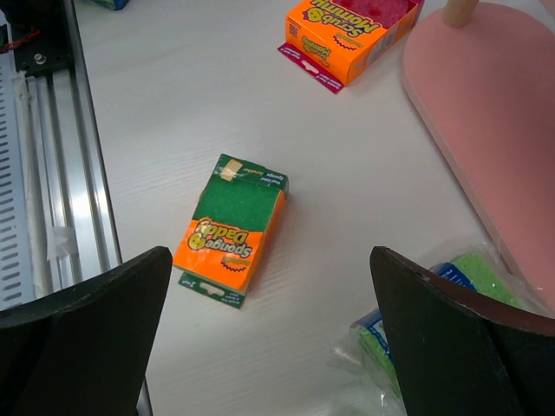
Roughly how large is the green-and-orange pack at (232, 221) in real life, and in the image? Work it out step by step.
Physical size ≈ 13.7 cm
Edge pixels: (202, 293), (257, 164)
Apparent size = √((257 − 202)² + (293 − 164)²) = 140 px
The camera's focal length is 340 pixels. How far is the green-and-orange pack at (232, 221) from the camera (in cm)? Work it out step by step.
Depth = focal length × physical size / apparent size = 340 × 13.7 / 140 = 33.3 cm
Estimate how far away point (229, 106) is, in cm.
40.5
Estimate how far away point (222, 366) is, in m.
0.31
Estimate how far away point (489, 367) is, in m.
0.07
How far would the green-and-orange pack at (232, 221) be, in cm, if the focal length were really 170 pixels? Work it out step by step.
Depth = focal length × physical size / apparent size = 170 × 13.7 / 140 = 16.6 cm
